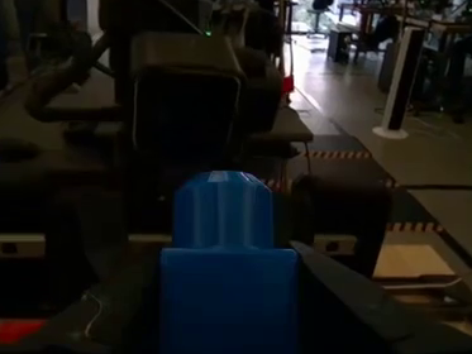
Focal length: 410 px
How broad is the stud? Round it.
1 in

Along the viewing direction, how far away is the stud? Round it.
4 in

